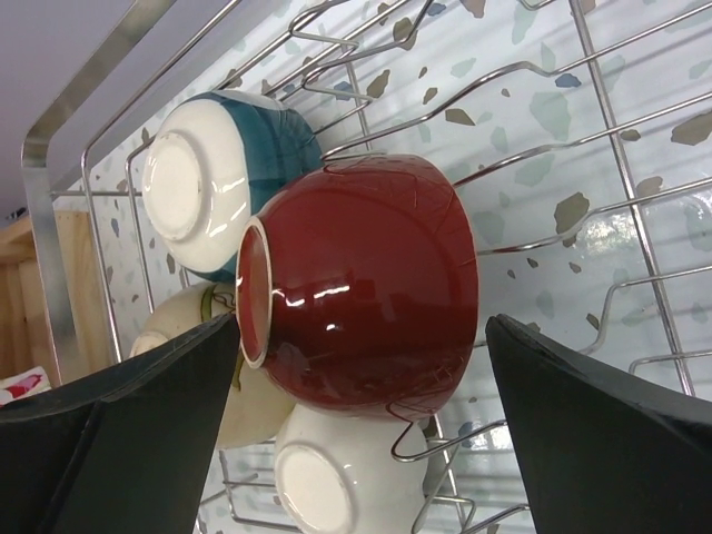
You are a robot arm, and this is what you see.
What is the distance between the camera and the spot at pixel (172, 193)? A rough figure will do.

23 centimeters

Is the spot at pixel (567, 375) at a shallower depth than the spot at pixel (290, 66)?

yes

Depth order question: does the spot at pixel (563, 167) come after the spot at pixel (347, 365) going away from the camera?

yes

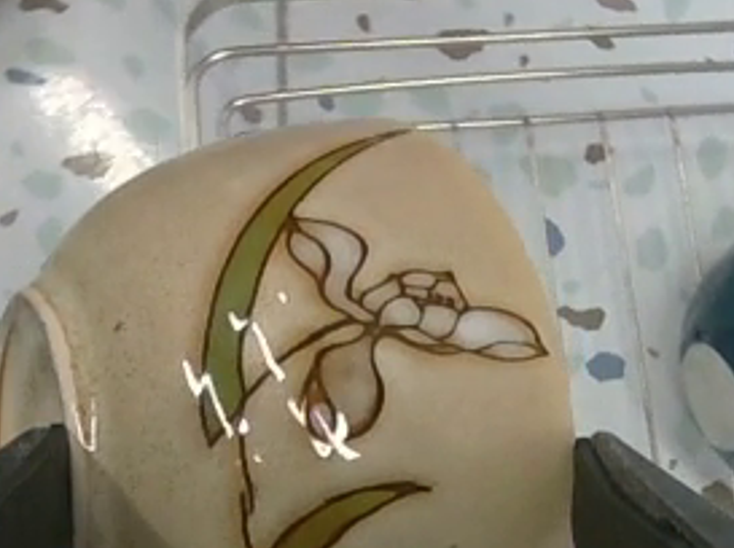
What is the distance between the camera and the spot at pixel (670, 372)? A rough figure will do.

43 centimeters

Is the spot at pixel (606, 339) at a shallower depth than the spot at pixel (68, 409)?

no

Depth order question: does the spot at pixel (727, 433) come after the spot at pixel (197, 428) going away from the camera?

yes

